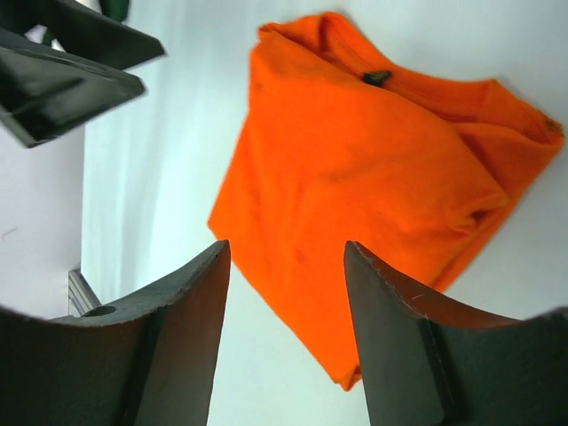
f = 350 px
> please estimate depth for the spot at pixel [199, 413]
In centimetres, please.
10.8
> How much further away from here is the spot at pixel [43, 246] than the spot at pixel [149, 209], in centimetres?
20.4
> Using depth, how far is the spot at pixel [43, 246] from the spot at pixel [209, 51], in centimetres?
62.5
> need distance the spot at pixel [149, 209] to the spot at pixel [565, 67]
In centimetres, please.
52.4
